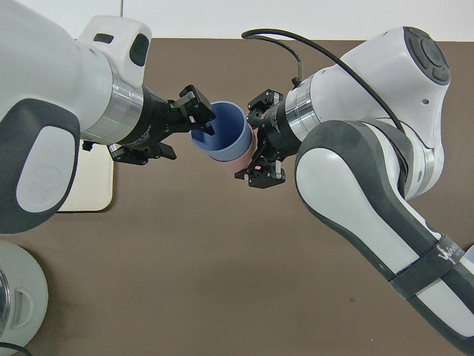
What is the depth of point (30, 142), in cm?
28.1
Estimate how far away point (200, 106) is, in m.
0.476
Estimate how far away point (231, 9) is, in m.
0.916
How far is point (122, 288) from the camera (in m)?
0.839
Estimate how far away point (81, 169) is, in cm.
85.8
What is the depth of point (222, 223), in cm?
85.3
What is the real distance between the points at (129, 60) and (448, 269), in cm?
34.6
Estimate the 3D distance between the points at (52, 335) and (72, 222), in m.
0.241
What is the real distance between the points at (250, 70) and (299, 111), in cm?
48.3
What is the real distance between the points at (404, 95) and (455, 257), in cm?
16.3
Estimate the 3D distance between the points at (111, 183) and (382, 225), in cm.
69.8
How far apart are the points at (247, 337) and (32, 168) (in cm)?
63.3
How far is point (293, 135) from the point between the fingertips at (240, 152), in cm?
16.5
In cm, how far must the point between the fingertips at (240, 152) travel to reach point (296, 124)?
18.8
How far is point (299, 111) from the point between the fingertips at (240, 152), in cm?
20.0
